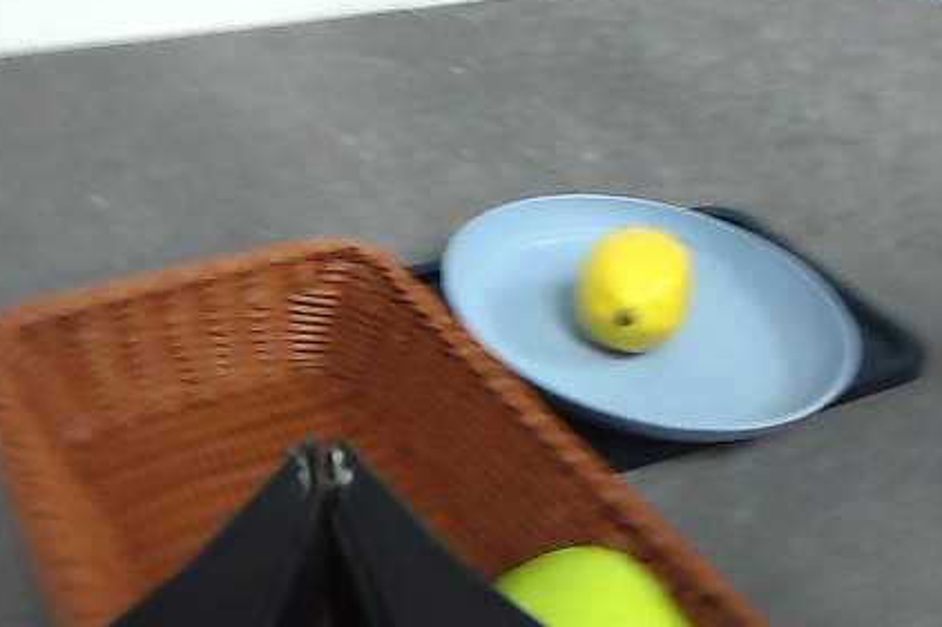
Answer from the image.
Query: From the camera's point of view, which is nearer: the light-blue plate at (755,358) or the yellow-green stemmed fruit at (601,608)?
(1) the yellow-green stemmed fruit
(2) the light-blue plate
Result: (1)
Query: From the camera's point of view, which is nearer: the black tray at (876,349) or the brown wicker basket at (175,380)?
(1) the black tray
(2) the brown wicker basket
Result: (2)
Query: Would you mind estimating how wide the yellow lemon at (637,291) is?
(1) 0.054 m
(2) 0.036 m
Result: (1)
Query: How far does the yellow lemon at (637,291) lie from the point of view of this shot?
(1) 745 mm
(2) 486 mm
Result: (2)
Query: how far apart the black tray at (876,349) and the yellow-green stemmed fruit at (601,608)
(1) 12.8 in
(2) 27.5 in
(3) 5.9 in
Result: (1)
